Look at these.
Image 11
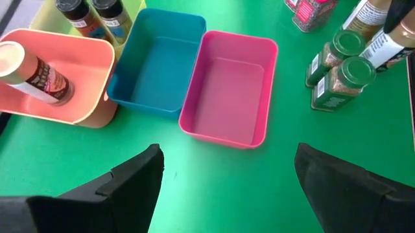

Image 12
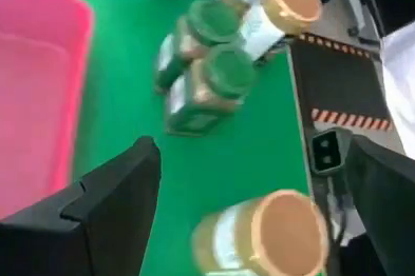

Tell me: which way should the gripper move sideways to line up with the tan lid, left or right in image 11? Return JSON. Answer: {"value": "left"}
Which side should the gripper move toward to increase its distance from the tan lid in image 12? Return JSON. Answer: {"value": "left"}
